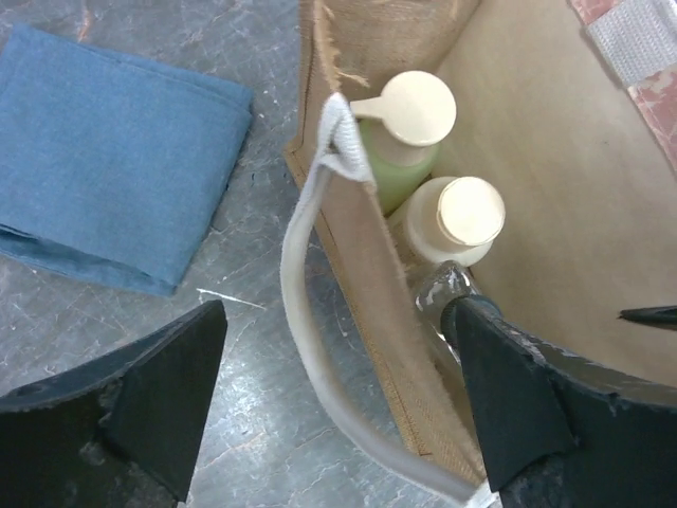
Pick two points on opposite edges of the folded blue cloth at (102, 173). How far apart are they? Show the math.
Actual span: about 21.4 cm
Edges: (74, 278), (134, 56)
Apparent span = sqrt((134 - 74)^2 + (278 - 56)^2) = 230 px
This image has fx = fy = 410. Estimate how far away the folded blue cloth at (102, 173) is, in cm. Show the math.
Depth = focal length * actual span / apparent span = 410 * 21.4 / 230 = 38.1 cm
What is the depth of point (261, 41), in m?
0.433
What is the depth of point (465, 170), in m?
0.332
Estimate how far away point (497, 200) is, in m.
0.274
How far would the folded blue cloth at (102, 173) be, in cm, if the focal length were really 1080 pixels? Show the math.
Depth = focal length * actual span / apparent span = 1080 * 21.4 / 230 = 100.5 cm
